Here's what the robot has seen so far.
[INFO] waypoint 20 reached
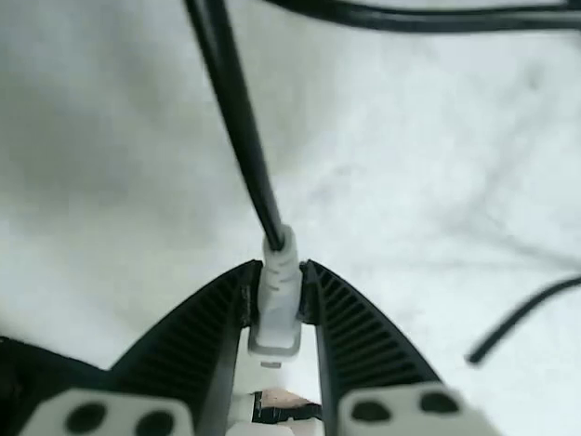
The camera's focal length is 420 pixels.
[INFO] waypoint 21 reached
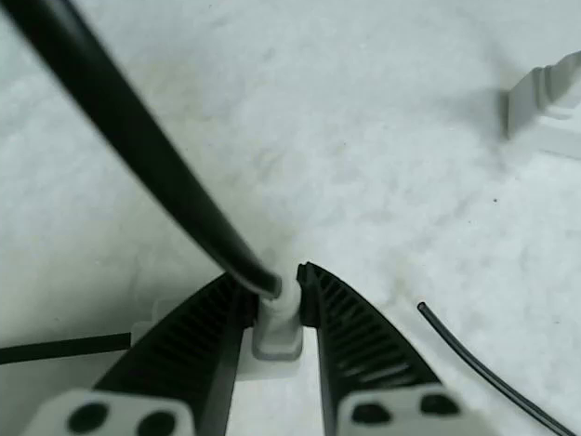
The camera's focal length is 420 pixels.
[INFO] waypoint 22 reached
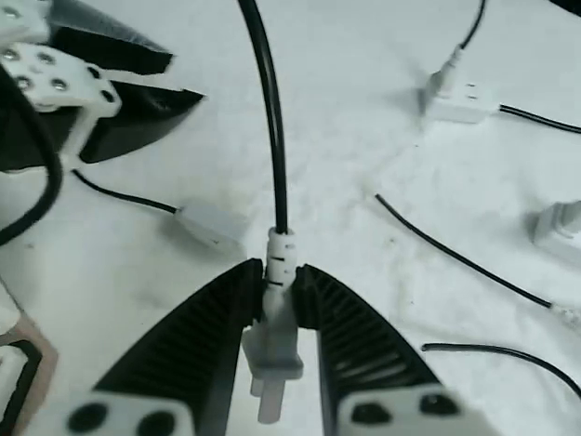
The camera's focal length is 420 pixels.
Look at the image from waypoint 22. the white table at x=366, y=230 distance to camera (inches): 11.2
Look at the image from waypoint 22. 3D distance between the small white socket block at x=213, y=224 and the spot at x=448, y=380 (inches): 6.5
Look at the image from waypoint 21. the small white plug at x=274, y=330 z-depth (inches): 4.8
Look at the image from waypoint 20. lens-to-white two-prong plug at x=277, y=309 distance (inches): 4.7
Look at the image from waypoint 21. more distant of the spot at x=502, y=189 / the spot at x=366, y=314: spot at x=502, y=189
